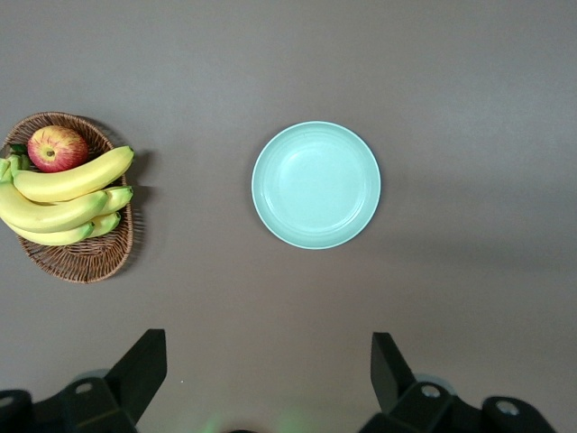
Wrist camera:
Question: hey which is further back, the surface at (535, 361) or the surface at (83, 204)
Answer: surface at (535, 361)

